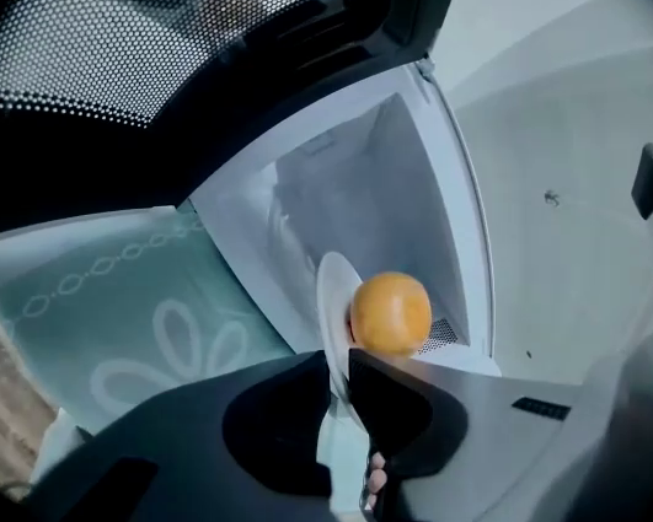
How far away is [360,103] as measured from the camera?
112mm

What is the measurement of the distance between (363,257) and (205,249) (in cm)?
33.8

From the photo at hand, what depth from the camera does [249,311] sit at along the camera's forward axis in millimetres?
201

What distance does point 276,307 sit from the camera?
0.648 feet

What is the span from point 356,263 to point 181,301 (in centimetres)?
36.7

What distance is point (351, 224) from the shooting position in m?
0.41

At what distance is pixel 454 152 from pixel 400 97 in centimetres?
5.9

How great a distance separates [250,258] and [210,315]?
0.216 ft

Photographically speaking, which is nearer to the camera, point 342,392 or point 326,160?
point 342,392

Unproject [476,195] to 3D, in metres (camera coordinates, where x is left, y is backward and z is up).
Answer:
(-0.123, -0.122, 0.054)

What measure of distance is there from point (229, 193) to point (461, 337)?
12.41 inches

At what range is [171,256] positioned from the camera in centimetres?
13.7

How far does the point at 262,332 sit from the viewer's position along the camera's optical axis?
8.09 inches

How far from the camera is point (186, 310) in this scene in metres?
0.14

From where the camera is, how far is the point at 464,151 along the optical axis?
11.0cm

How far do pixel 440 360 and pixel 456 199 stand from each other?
19.5 centimetres

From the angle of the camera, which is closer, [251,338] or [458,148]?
[458,148]

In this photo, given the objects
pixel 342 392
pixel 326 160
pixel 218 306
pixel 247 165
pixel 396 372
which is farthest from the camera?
pixel 326 160

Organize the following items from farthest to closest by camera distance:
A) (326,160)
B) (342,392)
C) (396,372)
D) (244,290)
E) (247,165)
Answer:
(326,160)
(244,290)
(247,165)
(342,392)
(396,372)

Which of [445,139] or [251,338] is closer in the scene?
[445,139]

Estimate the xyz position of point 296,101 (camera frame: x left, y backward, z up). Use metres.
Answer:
(0.022, -0.105, 0.111)

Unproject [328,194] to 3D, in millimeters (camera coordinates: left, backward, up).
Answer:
(-5, -388, 144)

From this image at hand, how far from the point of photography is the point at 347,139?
10.92 inches
